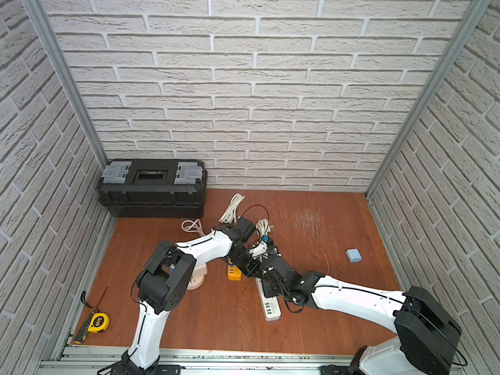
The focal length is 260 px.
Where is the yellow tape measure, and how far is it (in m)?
(96, 322), 0.835 m
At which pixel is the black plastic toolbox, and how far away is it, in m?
(126, 188), 1.005 m
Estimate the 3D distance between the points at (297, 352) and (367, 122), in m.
0.86
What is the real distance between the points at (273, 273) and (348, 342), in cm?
39.0
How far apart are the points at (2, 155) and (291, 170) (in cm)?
98.8
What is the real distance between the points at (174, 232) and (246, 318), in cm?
44.5
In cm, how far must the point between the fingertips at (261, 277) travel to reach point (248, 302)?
9.7
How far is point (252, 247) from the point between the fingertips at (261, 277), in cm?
13.8
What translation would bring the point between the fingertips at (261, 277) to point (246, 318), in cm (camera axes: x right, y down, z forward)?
-5.6, 12.4, -5.4
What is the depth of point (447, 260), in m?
0.82
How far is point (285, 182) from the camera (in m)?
1.24
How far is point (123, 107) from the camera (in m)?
0.96
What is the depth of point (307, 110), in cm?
96.8
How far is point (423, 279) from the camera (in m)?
0.92
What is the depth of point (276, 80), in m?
0.88
